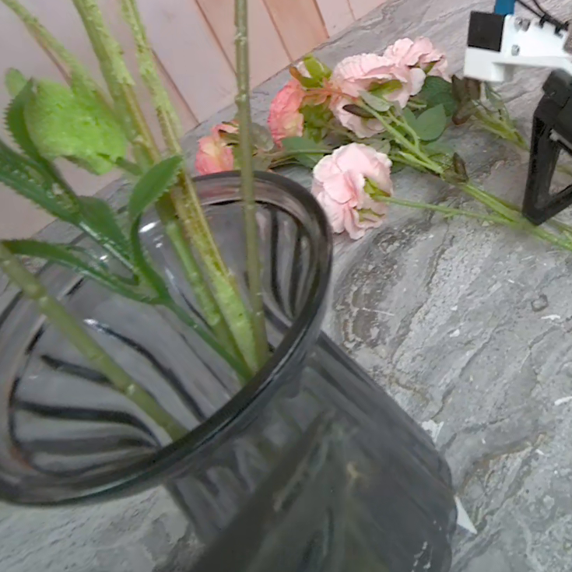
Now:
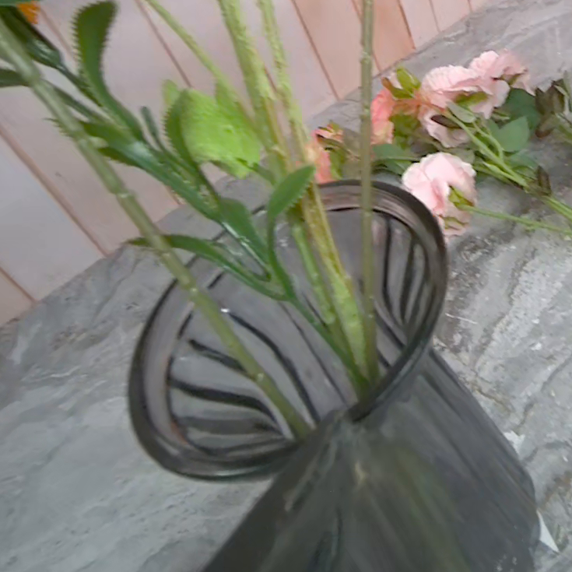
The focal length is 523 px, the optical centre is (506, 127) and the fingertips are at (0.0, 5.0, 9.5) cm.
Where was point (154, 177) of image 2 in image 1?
out of view
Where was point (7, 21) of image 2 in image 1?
out of view
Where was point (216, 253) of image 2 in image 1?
[74, 258]
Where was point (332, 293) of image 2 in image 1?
[215, 293]
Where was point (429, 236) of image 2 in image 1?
[315, 224]
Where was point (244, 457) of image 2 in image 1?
[96, 477]
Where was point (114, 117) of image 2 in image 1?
out of view
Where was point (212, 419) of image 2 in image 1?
[69, 440]
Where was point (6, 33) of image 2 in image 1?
out of view
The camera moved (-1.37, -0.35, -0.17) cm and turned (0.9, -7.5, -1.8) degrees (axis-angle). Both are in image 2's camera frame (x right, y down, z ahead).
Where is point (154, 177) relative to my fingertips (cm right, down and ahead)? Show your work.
In image 1: out of view, so can't triangulate
Estimated depth ~ 17.0 cm
Right of the camera = (x - centre x) * depth / focal length = (154 - 506) * 17.0 / 523 = -11.4 cm
Down from the camera = (y - centre y) * depth / focal length = (177 - 127) * 17.0 / 523 = 1.6 cm
Offset = (right, down, depth) - fingertips = (-11.4, 1.6, 17.0) - (0.0, 5.0, 9.5) = (-11.4, -3.4, 7.5) cm
Between the fingers? no
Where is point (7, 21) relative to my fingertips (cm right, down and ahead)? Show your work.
In image 1: out of view, so can't triangulate
Estimated depth ~ 15.6 cm
Right of the camera ~ -14.9 cm
Down from the camera ~ -3.0 cm
Offset = (right, down, depth) - fingertips = (-14.9, -3.0, 15.6) - (0.0, 5.0, 9.5) = (-14.9, -8.0, 6.1) cm
Between the fingers? no
